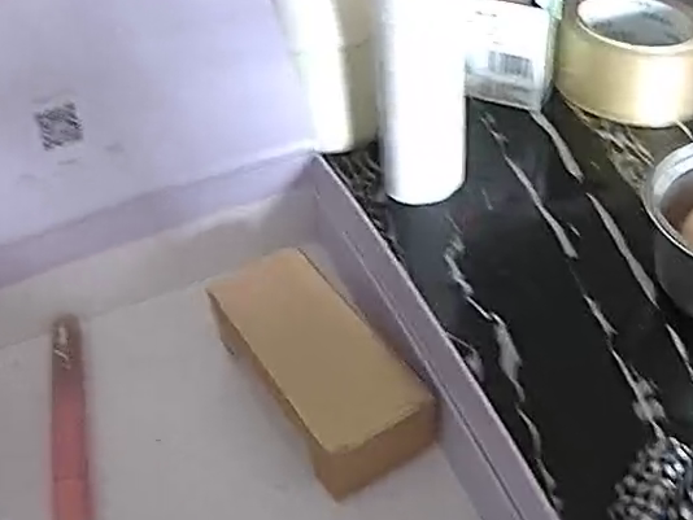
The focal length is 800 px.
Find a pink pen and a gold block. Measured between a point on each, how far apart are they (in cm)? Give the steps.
Pink pen: pixel (69, 463), depth: about 29.9 cm
Gold block: pixel (325, 366), depth: about 29.1 cm
Gap across the image: about 11.1 cm
Depth gap = 29.9 - 29.1 = 0.8 cm
Total distance = sqrt(gap across the image^2 + depth gap^2) = sqrt(11.1^2 + 0.8^2) = 11.1 cm
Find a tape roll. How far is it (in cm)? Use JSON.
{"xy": [630, 55], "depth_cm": 43.2}
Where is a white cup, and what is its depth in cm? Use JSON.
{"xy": [422, 75], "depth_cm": 36.7}
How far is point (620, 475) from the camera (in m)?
0.297
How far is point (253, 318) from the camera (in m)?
0.311
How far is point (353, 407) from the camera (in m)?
0.278
